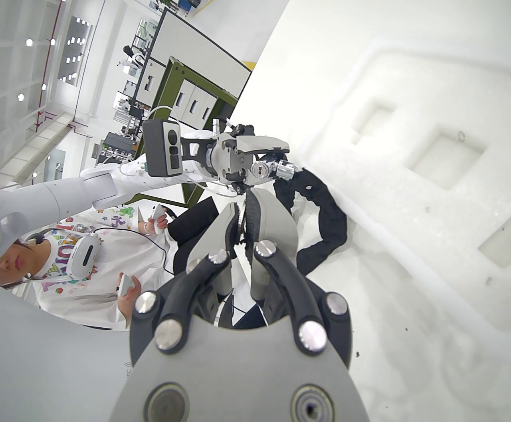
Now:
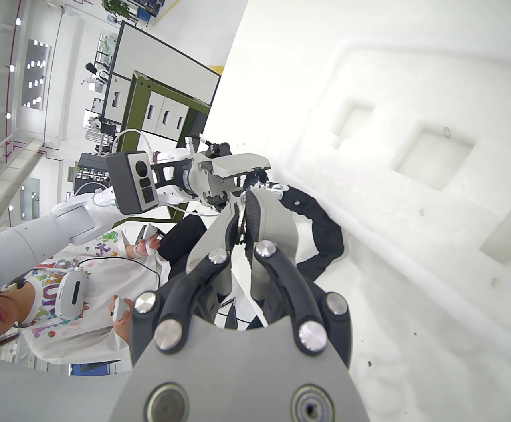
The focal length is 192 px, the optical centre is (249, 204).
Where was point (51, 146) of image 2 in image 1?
[80, 121]
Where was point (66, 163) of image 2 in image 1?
[92, 140]
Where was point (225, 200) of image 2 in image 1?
[243, 176]
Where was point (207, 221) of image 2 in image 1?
[220, 203]
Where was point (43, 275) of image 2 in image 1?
[61, 235]
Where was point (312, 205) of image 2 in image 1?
[323, 191]
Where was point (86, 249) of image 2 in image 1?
[103, 219]
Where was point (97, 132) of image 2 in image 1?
[125, 114]
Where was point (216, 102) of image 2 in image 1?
[244, 96]
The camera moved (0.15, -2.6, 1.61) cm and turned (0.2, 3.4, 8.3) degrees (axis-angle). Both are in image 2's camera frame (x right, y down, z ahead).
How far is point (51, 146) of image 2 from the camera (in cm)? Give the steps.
Match in image 1: (80, 121)
Lens distortion: too large to triangulate
Depth ~ 491.5 cm
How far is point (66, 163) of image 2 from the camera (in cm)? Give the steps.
Match in image 1: (92, 140)
Lens distortion: too large to triangulate
Depth ~ 514.9 cm
